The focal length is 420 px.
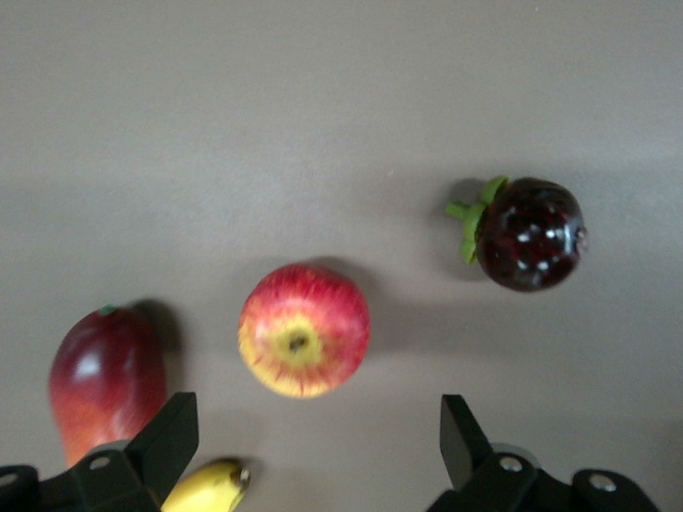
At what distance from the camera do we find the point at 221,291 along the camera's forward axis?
28.2 centimetres

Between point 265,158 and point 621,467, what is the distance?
312 mm

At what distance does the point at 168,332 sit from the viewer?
11.44 inches

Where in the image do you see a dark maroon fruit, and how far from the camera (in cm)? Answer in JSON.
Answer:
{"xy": [529, 235], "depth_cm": 20.8}

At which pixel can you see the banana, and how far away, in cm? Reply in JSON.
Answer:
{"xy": [208, 486], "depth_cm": 27.4}

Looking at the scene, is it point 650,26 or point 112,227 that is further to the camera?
point 112,227

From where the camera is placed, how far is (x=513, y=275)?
21.9 cm

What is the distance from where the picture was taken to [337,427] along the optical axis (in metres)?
0.289

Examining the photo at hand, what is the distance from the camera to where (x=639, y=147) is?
243 millimetres

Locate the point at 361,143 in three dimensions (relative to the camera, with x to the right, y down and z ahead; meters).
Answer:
(0.010, -0.073, 0.258)

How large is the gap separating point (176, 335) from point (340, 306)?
14.2cm

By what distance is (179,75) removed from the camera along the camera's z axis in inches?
10.33

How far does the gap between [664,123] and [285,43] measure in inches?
9.07

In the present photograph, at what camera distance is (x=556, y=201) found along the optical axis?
0.207 metres

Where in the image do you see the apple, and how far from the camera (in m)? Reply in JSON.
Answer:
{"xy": [304, 329], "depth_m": 0.216}

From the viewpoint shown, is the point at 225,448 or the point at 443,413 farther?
the point at 225,448

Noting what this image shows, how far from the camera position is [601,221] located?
25.2cm

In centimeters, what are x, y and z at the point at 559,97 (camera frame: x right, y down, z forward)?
(12.7, -9.7, 24.3)

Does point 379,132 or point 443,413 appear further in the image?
point 379,132

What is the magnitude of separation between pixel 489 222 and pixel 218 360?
7.94 inches

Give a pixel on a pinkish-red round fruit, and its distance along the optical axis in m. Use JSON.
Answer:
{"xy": [107, 379], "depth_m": 0.240}
